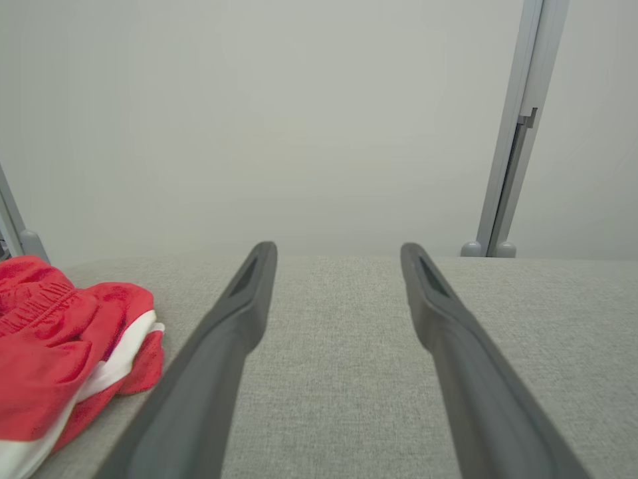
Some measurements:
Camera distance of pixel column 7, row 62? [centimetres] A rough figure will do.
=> 59 centimetres or so.
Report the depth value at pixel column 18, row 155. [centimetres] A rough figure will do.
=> 68 centimetres, roughly.
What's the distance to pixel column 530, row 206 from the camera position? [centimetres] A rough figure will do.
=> Around 60 centimetres.
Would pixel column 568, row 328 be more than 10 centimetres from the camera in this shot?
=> yes
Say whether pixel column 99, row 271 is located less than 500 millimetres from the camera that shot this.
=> yes
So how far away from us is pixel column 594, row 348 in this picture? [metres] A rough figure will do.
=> 0.22 metres.
